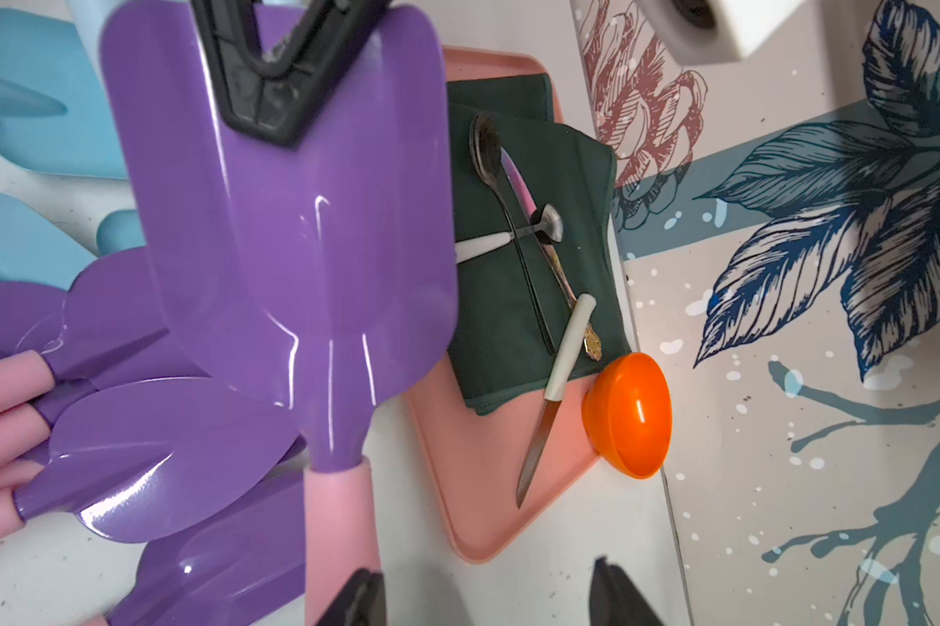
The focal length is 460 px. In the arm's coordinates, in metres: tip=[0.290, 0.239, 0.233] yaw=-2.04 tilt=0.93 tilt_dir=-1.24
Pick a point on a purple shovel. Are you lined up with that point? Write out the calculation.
Purple shovel: pixel (289, 246)
Spot straight below the gripper: (241, 477)
Error right in the picture ≈ -0.030 m, after correcting for the viewing angle (in raw pixels, the point is right of the landing spot)
Error up in the picture ≈ 0.072 m
Picture right, in the arm's axes = (cos(yaw), sin(yaw)) = (cos(-2.04), sin(-2.04)) = (-0.452, -0.892)
Picture up, in the arm's axes = (-sin(yaw), cos(yaw)) = (0.892, -0.452)
Move = error right · picture right + error up · picture up = -0.030 · (-0.452, -0.892) + 0.072 · (0.892, -0.452) = (0.078, -0.006) m
Target = tip + move = (0.290, 0.239) + (0.078, -0.006) = (0.368, 0.233) m
Distance to move = √(0.078² + (-0.006)²) = 0.078 m
Lined up (within 0.02 m)? 0.078 ≥ 0.02, so no
